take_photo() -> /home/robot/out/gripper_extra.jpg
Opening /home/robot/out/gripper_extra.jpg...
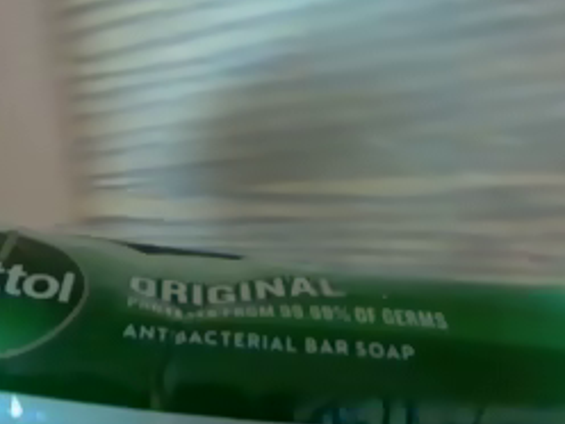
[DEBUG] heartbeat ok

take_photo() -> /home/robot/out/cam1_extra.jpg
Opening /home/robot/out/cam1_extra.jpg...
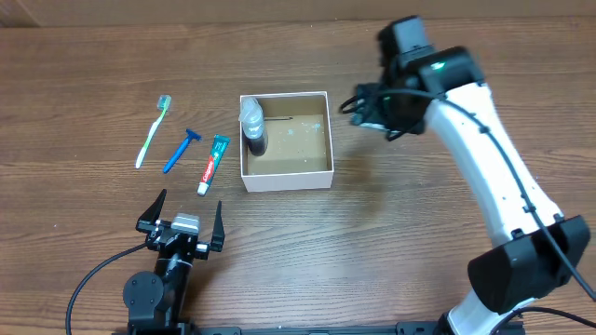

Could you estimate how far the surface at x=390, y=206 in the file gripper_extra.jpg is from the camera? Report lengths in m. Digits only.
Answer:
0.285
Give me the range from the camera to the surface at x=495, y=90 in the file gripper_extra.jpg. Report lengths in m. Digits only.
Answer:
0.277
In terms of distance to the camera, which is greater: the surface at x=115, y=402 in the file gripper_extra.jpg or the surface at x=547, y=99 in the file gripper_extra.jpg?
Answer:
surface at x=547, y=99 in the file gripper_extra.jpg
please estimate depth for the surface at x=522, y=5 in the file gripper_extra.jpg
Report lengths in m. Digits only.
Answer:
0.271
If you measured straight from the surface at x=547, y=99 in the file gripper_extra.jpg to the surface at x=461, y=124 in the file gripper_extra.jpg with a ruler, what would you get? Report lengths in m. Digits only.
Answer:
0.030
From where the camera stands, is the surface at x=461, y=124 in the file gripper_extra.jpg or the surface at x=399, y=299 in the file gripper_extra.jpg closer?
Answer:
surface at x=399, y=299 in the file gripper_extra.jpg
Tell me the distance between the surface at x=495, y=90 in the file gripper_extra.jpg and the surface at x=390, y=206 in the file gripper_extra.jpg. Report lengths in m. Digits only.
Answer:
0.055
